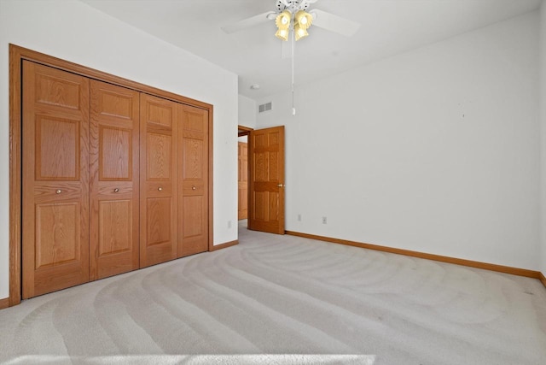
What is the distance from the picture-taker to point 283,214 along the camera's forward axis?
4812 mm

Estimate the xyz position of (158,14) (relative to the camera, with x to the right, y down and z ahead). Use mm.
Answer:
(-1239, -1805, 2592)

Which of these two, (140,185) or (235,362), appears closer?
(235,362)

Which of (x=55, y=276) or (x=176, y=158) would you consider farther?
(x=176, y=158)

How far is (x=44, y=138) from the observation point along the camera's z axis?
86.5 inches

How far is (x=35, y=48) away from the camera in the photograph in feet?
7.02

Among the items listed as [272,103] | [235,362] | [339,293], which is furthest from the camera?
[272,103]

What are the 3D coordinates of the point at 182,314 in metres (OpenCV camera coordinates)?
(-0.71, 1.03, 1.89)

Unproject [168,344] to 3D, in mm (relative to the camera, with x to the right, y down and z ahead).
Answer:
(-667, 1035, 1533)

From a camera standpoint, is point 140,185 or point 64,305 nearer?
point 64,305

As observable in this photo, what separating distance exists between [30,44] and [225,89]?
226 centimetres

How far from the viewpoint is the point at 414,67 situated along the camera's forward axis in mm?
3365

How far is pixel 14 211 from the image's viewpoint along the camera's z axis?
2016 millimetres

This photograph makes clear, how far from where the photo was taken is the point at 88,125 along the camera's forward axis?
246 centimetres

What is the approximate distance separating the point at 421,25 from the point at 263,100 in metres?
3.07

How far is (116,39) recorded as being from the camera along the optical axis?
2.67 m

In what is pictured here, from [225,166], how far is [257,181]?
4.57 feet

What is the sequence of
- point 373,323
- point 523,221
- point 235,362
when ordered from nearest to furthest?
point 235,362 → point 373,323 → point 523,221

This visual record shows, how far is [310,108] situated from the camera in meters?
4.46

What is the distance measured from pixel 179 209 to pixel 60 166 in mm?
1345

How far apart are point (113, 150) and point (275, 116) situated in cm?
313

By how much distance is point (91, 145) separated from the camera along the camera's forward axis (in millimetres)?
2482

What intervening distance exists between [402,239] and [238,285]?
247cm
